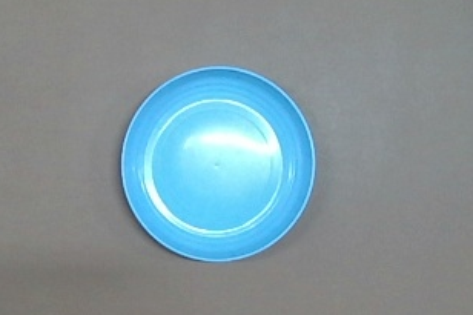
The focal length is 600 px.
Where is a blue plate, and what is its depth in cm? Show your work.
Pixel: (218, 154)
Endpoints: (122, 164), (314, 164)
Span in pixels = 314 - 122 = 192 px
Physical span ≈ 19.5 cm
Depth = focal length · physical span / span in pixels = 600 · 19.5 / 192 = 60.9 cm
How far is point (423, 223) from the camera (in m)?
0.632
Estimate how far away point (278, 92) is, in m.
0.595
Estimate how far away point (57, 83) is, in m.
0.619
